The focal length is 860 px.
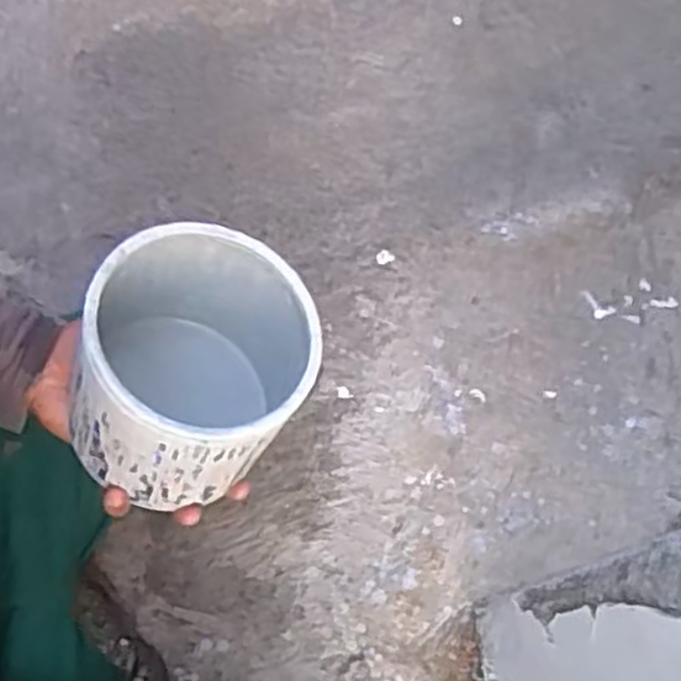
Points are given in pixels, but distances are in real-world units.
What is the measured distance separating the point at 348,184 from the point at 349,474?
340 millimetres

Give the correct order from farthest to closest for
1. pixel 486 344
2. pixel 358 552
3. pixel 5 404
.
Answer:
pixel 486 344 → pixel 358 552 → pixel 5 404

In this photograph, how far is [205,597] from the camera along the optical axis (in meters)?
0.791

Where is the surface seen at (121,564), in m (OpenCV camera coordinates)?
(-0.211, 0.216, 0.802)

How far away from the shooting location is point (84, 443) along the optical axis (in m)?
0.500

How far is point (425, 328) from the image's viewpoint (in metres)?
0.931

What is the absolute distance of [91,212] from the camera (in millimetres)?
964

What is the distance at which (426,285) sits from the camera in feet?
3.124

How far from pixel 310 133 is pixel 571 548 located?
54.1 centimetres

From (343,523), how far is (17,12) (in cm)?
72.3

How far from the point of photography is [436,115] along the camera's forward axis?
1043mm

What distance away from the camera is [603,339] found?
36.48 inches

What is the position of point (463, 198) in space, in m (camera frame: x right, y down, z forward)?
(0.133, -0.153, 0.995)

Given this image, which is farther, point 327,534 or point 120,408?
point 327,534

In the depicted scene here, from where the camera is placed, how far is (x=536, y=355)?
916 mm

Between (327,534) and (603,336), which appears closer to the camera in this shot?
(327,534)

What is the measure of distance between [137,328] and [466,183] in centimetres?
54.5

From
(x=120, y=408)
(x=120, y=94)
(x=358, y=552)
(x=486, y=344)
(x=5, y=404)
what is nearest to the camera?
(x=120, y=408)

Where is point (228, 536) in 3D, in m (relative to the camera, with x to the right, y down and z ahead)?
(-0.108, 0.189, 0.814)

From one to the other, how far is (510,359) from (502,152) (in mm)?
250

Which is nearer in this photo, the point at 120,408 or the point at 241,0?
the point at 120,408

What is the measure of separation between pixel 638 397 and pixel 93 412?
618 mm

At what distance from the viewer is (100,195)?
97.3 cm
